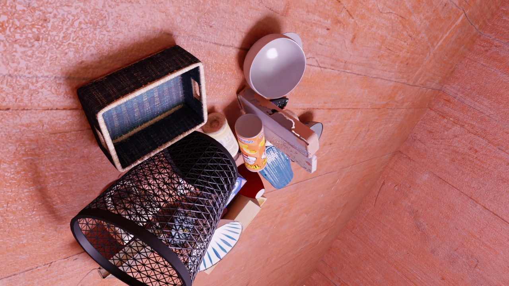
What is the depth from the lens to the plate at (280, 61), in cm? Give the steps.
Opposite edges: (278, 34), (278, 98)
Actual span parallel to the image plane ≈ 15.2 cm
Apparent span = 98 - 34 = 64 px
Focal length ≈ 360 px
Distance = focal length · actual span / apparent span = 360 · 15.2 / 64 = 85.5 cm
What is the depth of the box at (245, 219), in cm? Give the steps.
Opposite edges: (264, 196), (204, 272)
Actual span parallel to the image plane ≈ 30.7 cm
Apparent span = √((264 - 204)² + (272 - 196)²) = 97 px
Distance = focal length · actual span / apparent span = 360 · 30.7 / 97 = 113.9 cm
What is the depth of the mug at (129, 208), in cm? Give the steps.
Opposite edges: (98, 198), (159, 232)
Actual span parallel to the image plane ≈ 14.1 cm
Apparent span = √((159 - 98)² + (232 - 198)²) = 70 px
Distance = focal length · actual span / apparent span = 360 · 14.1 / 70 = 72.5 cm
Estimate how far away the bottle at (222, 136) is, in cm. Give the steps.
Opposite edges: (205, 123), (239, 153)
Actual span parallel to the image plane ≈ 10.5 cm
Apparent span = √((239 - 205)² + (153 - 123)²) = 45 px
Distance = focal length · actual span / apparent span = 360 · 10.5 / 45 = 84.0 cm
